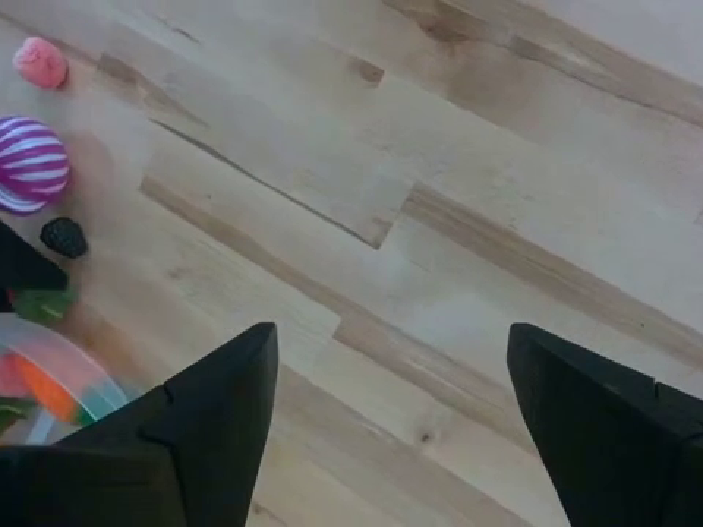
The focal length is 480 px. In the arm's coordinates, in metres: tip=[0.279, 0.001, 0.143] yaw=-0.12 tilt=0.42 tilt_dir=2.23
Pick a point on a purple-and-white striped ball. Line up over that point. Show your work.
Purple-and-white striped ball: pixel (22, 154)
Going straight down, the gripper lands at: (467, 278)
Offset right in the image: about -0.248 m
Offset up in the image: about 0.068 m
Image right, in the arm's axes = (cos(yaw), sin(yaw)) = (cos(-0.12), sin(-0.12)) = (0.993, -0.120)
Image up, in the arm's axes = (-sin(yaw), cos(yaw)) = (0.120, 0.993)
Move = offset right * image right + offset up * image up = -0.248 * (0.993, -0.120) + 0.068 * (0.120, 0.993) = (-0.238, 0.097) m
Target = tip + move = (0.279, 0.001) + (-0.238, 0.097) = (0.041, 0.098) m
Distance to move = sqrt((-0.238)^2 + 0.097^2) = 0.257 m
Already lined up (within 0.02 m)? 0.257 >= 0.02, so no
